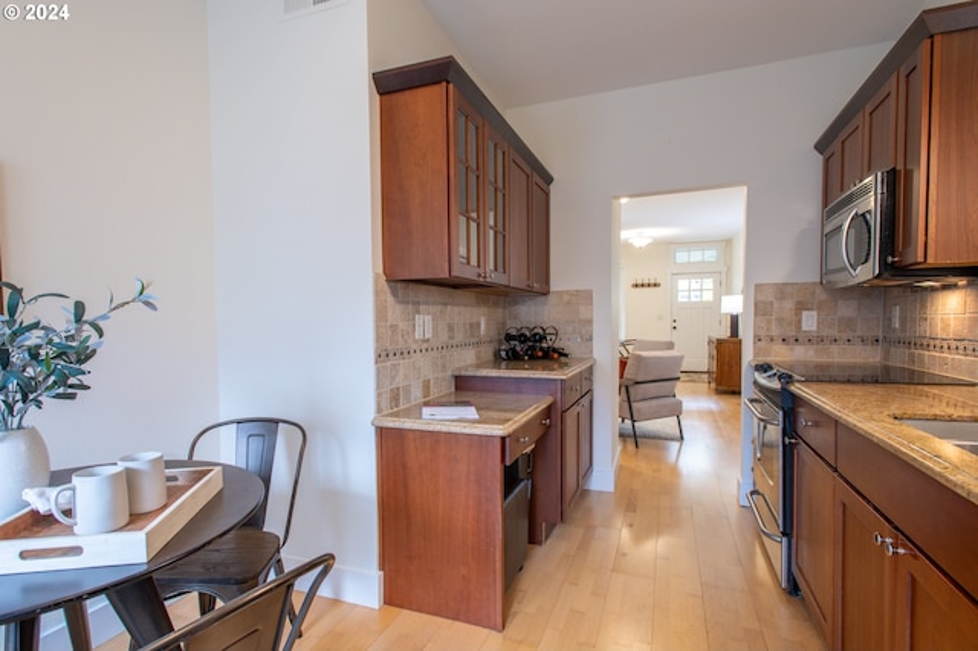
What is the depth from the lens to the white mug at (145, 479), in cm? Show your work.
Opposite edges: (142, 452), (142, 514)
Actual size across the view ≈ 13.9 cm
Size in the image = 514 - 452 = 62 px
Focal length ≈ 460 px
Distance from the camera = focal length × actual size / size in the image = 460 × 13.9 / 62 = 103.1 cm
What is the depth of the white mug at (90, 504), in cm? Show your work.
Opposite edges: (50, 500), (129, 500)
Actual size across the view ≈ 15.9 cm
Size in the image = 129 - 50 = 79 px
Distance from the camera = focal length × actual size / size in the image = 460 × 15.9 / 79 = 92.6 cm
